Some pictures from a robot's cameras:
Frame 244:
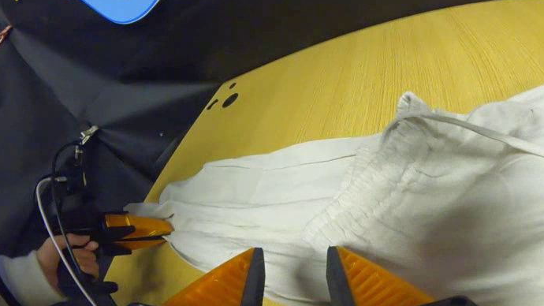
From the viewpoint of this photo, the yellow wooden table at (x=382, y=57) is 33 cm away.
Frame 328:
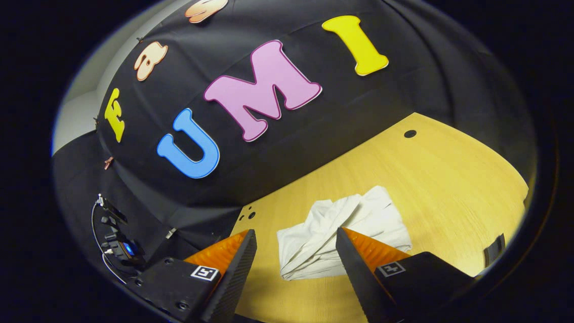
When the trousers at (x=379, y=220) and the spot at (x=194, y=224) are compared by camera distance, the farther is the spot at (x=194, y=224).
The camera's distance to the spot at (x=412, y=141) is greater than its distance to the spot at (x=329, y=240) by 12 cm.
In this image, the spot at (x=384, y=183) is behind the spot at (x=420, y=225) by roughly 18 cm.
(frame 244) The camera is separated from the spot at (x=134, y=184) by 100 cm.
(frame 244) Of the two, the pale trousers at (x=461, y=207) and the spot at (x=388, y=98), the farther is the spot at (x=388, y=98).
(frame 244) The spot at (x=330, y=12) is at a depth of 40 cm.
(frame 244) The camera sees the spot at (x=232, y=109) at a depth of 56 cm.
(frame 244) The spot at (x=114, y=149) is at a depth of 91 cm.
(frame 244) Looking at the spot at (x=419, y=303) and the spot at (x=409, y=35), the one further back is the spot at (x=409, y=35).
